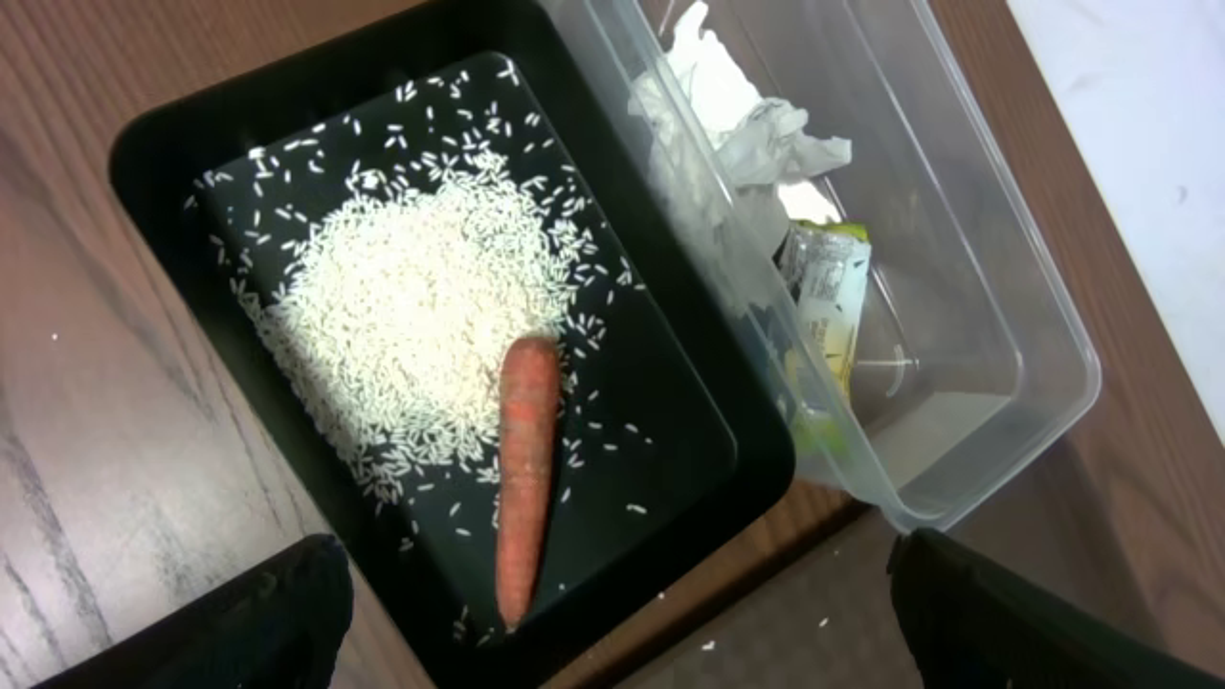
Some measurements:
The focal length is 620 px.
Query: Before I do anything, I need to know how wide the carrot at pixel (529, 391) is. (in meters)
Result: 0.021 meters.
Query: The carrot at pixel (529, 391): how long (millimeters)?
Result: 126 millimeters.
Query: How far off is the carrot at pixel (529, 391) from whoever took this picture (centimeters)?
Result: 27.3 centimeters.
